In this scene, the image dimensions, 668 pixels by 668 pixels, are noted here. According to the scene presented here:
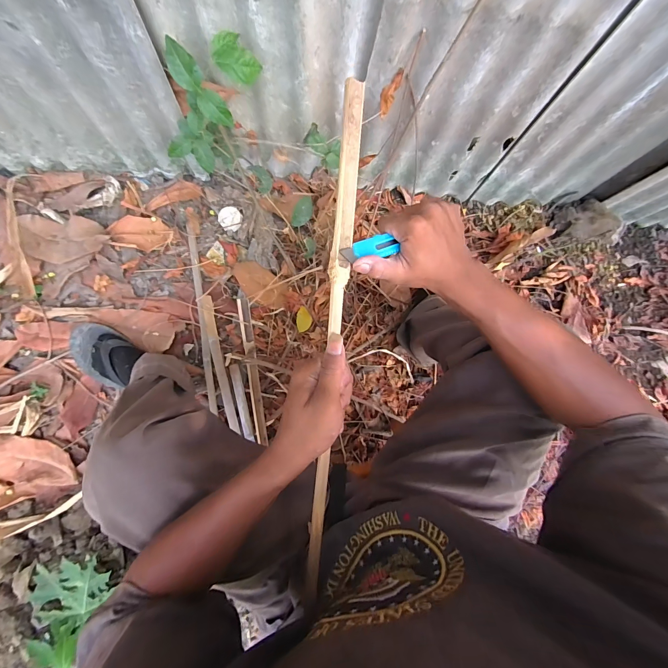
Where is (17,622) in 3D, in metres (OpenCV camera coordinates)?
(-0.637, 0.581, 0.638)

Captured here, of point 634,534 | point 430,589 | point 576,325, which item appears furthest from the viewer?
point 576,325

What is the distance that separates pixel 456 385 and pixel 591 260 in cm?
75.5

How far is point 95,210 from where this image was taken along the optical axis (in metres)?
0.771

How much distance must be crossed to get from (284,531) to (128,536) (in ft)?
0.588

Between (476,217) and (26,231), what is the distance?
1.134 meters

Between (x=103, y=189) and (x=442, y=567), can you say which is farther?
(x=103, y=189)

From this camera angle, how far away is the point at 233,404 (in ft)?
2.401

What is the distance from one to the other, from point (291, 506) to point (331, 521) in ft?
0.217

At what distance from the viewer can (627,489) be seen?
0.253 m

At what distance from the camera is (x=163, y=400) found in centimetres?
51.2

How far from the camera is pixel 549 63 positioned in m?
0.534

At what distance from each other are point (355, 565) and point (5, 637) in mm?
819

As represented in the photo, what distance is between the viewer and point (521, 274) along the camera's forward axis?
86.5 cm

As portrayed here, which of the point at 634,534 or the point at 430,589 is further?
the point at 430,589

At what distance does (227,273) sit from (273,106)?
1.195 ft

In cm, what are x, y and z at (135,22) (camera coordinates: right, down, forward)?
(-28.4, -44.6, 45.3)

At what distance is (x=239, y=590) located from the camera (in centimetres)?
39.2

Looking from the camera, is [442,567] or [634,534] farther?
[442,567]

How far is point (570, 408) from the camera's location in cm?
31.7

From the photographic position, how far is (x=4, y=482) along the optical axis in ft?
2.297

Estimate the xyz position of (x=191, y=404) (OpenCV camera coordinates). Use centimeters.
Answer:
(-21.6, 10.7, 48.1)

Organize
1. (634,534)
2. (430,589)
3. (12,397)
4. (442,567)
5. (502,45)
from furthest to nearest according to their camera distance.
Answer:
(12,397), (502,45), (442,567), (430,589), (634,534)
